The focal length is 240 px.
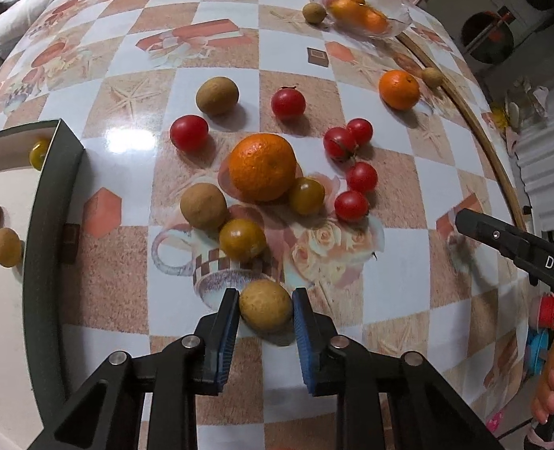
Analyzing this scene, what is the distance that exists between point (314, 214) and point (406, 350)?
123mm

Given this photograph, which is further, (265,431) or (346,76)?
(346,76)

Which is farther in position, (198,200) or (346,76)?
(346,76)

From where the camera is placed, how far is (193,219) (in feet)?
0.39

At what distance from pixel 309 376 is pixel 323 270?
0.264 ft

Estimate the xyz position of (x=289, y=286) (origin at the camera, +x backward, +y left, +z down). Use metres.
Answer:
(-0.138, -0.007, 0.035)

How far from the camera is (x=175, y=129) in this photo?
0.12 m

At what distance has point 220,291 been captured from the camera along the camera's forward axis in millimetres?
130

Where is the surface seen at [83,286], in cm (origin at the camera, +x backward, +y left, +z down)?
(-11.1, 11.7, 3.7)

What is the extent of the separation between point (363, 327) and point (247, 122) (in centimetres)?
15.5

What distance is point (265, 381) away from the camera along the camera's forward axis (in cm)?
12.3

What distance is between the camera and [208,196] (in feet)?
0.39

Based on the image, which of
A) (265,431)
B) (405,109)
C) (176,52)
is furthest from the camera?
(405,109)

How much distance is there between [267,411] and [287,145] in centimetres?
15.7

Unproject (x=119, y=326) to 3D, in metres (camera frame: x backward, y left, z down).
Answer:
(-0.112, 0.091, 0.059)

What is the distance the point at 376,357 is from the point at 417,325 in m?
0.11

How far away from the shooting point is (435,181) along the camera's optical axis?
0.596 feet

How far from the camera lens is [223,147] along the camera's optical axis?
14.6cm

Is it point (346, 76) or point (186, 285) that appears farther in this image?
point (346, 76)

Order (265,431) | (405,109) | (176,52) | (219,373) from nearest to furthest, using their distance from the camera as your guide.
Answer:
(219,373)
(265,431)
(176,52)
(405,109)

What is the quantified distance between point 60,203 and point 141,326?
3.65 inches

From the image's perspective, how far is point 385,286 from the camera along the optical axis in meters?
0.15

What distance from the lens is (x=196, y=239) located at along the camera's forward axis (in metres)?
0.13
